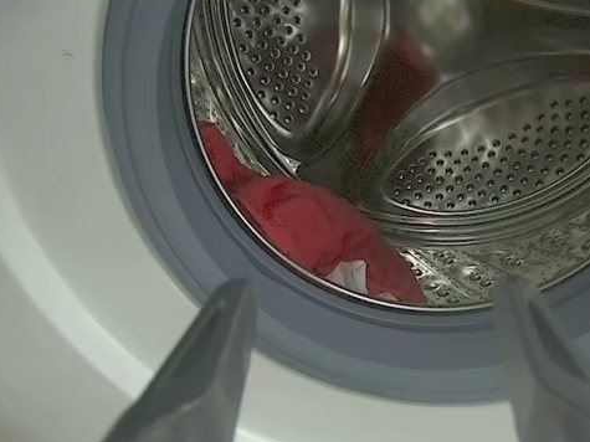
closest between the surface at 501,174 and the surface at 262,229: The surface at 262,229.
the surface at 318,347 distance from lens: 0.389 metres.
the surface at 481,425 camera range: 0.388 metres.
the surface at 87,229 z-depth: 0.387 metres.
